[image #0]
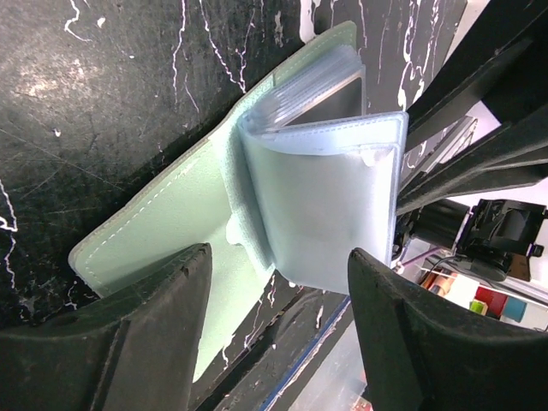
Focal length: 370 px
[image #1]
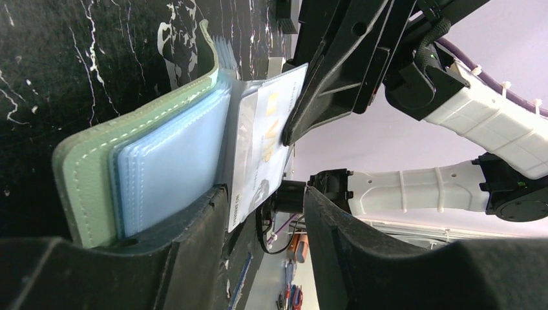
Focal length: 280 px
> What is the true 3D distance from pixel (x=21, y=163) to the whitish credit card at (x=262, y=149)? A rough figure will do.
99 mm
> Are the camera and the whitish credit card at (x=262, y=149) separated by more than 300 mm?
no
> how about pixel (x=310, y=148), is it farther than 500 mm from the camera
yes
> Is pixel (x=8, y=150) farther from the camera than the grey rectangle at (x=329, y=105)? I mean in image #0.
no
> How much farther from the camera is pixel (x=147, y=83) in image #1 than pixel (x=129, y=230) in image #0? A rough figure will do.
40 mm
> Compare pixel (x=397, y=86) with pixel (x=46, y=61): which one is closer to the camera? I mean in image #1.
pixel (x=46, y=61)
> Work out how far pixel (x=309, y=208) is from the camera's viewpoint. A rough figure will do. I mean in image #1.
123 mm
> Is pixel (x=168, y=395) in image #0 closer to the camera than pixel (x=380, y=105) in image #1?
yes
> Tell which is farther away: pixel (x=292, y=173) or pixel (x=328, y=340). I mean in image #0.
pixel (x=328, y=340)
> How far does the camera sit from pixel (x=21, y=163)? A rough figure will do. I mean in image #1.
94 mm
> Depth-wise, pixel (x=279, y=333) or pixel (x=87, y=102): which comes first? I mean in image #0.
pixel (x=87, y=102)
